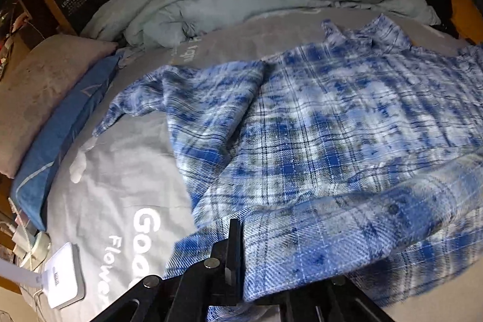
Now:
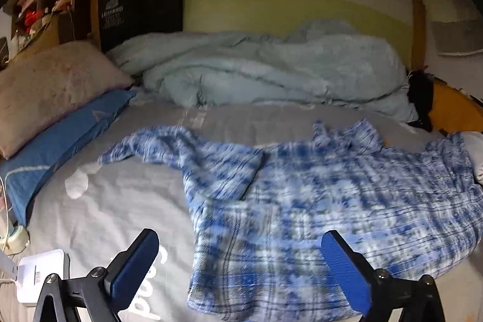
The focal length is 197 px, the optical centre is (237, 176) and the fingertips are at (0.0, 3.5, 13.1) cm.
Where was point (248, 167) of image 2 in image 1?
[246, 83]
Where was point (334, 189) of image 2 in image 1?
[365, 93]
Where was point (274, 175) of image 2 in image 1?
[283, 86]
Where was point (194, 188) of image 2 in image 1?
[177, 126]
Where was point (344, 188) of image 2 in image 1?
[378, 92]
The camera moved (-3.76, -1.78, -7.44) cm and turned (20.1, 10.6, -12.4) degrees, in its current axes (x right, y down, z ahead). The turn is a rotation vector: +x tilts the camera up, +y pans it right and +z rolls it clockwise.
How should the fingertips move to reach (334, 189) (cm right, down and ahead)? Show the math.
Same point in image 1: (365, 93)
Lens distortion: too large to triangulate
Estimated depth ~ 31.6 cm
Right of the camera ~ 17.2 cm
Down from the camera ~ 2.2 cm
From the fingertips = (right, down, depth) - fingertips = (17.2, 2.2, 31.6) - (0.0, 3.5, 13.1) = (17.2, -1.3, 18.5) cm
Between the fingers? no
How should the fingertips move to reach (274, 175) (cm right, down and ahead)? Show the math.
Same point in image 1: (283, 86)
Lens distortion: too large to triangulate
Estimated depth ~ 35.1 cm
Right of the camera ~ 6.8 cm
Down from the camera ~ -0.2 cm
From the fingertips = (right, down, depth) - fingertips = (6.8, -0.2, 35.1) - (0.0, 3.5, 13.1) = (6.8, -3.7, 22.0) cm
Between the fingers? no
